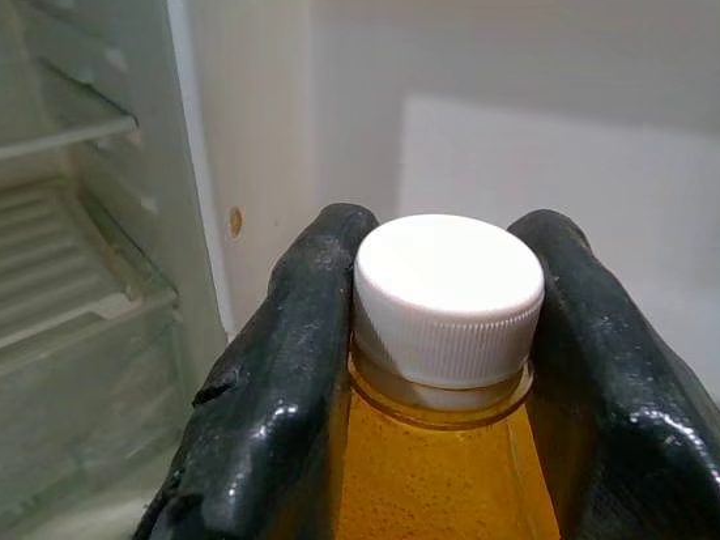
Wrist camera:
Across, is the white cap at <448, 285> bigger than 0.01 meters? yes
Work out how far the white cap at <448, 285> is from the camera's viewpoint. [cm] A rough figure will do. Somewhere near 7 centimeters.
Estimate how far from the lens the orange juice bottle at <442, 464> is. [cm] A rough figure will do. Looks like 8 centimeters.
